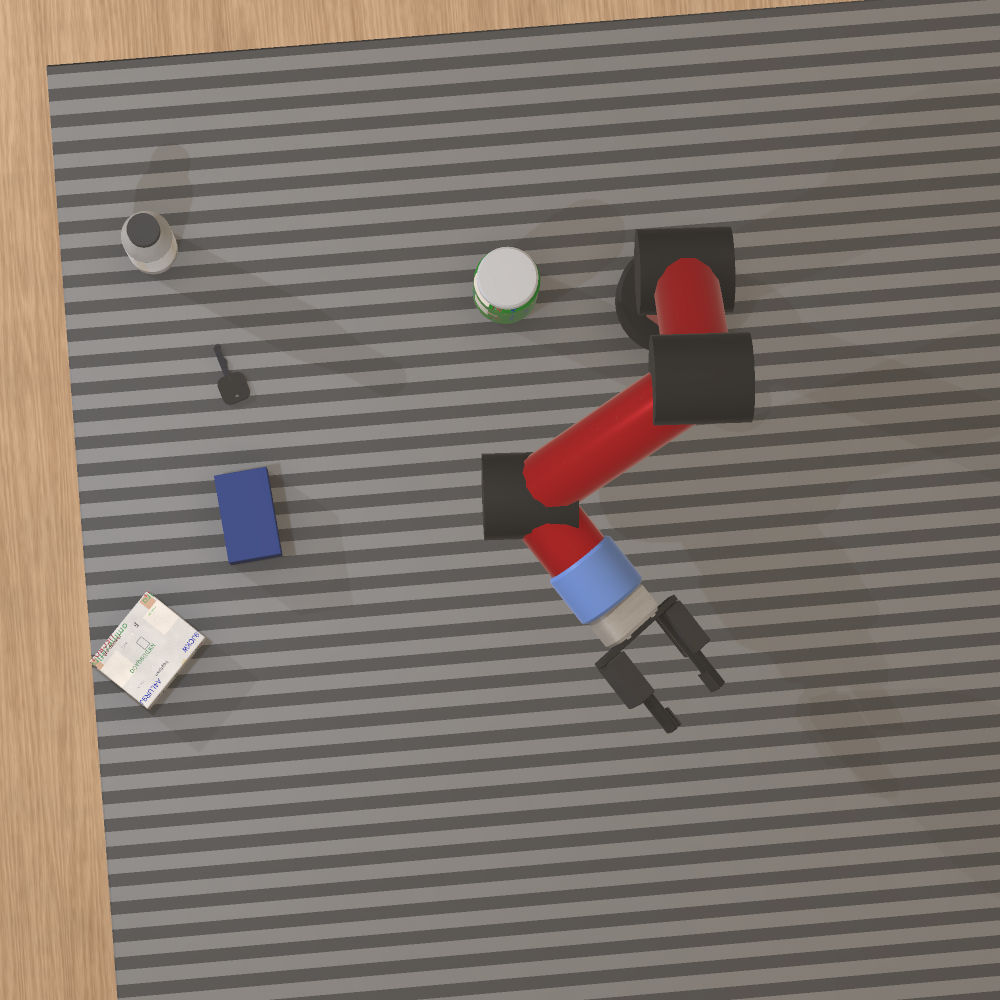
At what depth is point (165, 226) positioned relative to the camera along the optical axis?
3031 millimetres

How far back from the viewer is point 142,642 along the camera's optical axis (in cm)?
305.9

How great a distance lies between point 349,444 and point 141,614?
0.253 metres

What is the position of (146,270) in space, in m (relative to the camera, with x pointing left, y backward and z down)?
(0.332, -3.096, -0.215)

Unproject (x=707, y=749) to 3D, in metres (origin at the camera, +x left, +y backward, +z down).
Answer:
(-0.195, -3.092, 0.234)

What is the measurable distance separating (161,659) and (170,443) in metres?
0.206

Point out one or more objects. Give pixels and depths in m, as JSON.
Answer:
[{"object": "key", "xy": [230, 382], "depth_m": 3.107}, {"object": "jar", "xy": [506, 285], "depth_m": 3.026}]

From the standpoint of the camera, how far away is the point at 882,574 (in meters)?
3.110

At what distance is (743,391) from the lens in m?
2.768

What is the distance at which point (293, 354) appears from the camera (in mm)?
3114

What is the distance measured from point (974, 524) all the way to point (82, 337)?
86.0cm

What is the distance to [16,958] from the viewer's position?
12.244ft

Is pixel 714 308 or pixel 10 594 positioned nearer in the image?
pixel 714 308

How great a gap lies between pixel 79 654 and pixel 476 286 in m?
0.931

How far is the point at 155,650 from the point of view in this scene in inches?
120.43

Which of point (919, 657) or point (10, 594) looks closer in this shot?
point (919, 657)

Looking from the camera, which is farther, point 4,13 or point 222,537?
point 4,13

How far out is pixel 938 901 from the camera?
3085 mm
